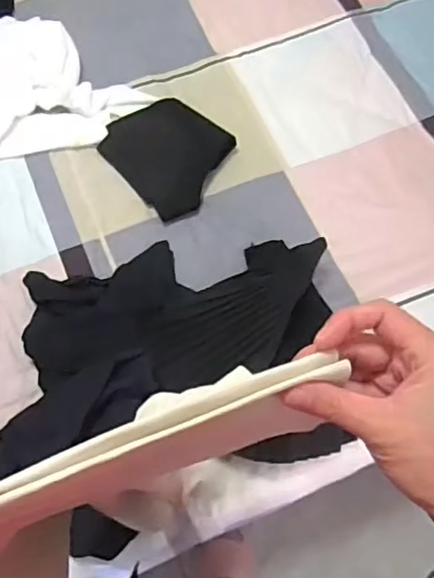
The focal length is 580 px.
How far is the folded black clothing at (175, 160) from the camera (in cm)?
113.9
